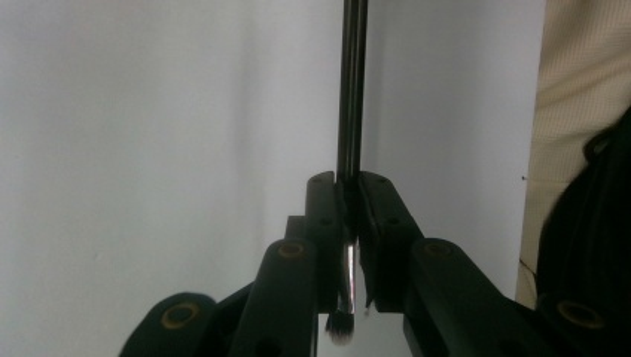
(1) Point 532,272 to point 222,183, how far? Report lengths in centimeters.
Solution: It's about 24.3 centimeters.
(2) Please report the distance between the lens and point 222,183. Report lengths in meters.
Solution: Depth: 0.169 meters.
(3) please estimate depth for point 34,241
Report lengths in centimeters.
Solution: Estimated at 16.5 centimeters.
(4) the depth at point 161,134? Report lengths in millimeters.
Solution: Roughly 170 millimeters.
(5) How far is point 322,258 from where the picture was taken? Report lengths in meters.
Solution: Estimated at 0.076 meters.
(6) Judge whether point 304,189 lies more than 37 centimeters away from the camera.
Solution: nope
